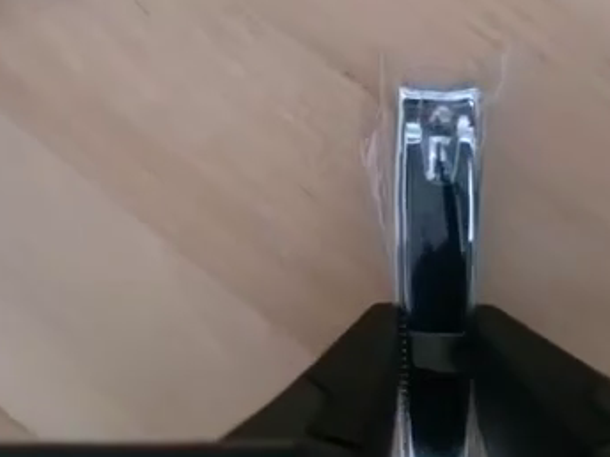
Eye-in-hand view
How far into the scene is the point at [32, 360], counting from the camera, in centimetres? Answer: About 11.4 centimetres.
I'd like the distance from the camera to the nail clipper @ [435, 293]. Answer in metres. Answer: About 0.095 metres.
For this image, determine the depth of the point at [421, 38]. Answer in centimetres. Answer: About 10.4 centimetres.
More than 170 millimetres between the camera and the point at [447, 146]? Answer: Nope.
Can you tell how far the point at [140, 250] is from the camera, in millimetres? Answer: About 111 millimetres.
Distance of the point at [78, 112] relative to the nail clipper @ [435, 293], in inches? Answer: About 2.9 inches.
